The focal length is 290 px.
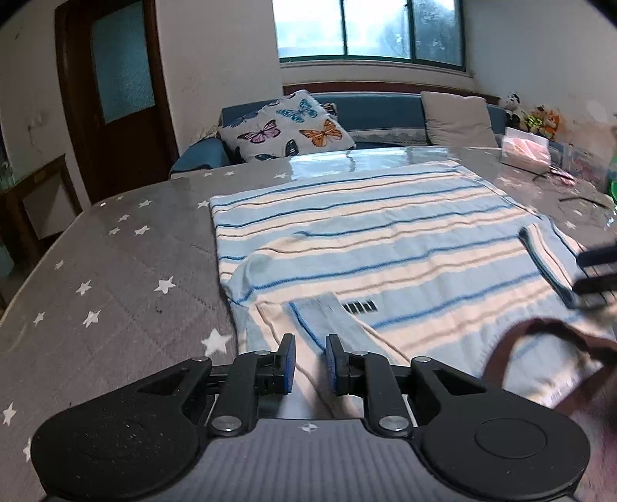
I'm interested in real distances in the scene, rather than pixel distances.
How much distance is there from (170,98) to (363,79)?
157.2cm

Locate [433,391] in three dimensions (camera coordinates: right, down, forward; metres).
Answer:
(0.036, 0.034, 0.073)

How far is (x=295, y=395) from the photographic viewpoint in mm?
150

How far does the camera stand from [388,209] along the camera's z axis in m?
0.330

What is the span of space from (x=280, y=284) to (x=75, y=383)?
198mm

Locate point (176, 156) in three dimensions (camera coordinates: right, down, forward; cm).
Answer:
(-92.6, -79.6, 170.7)

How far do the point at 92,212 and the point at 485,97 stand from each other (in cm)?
297.2

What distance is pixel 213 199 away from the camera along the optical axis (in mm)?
374

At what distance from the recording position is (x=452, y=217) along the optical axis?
1.013 ft

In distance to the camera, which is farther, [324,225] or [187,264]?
[324,225]

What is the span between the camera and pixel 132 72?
4.828 ft

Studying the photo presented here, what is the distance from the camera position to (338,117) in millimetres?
1618

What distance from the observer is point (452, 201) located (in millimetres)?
343

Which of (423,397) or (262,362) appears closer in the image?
(423,397)

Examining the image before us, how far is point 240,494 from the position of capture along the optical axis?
0.041 metres

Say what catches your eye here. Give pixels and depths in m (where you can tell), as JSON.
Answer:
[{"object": "grey starred table", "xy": [116, 278], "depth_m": 0.265}, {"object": "brown-trimmed hem", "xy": [501, 357], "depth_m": 0.147}, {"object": "striped sweater", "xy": [386, 239], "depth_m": 0.279}, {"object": "clear container", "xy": [586, 168]}, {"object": "folded-in sleeve", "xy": [328, 321], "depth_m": 0.187}]

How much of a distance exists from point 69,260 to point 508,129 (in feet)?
2.835

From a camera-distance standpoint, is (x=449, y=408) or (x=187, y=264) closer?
(x=449, y=408)
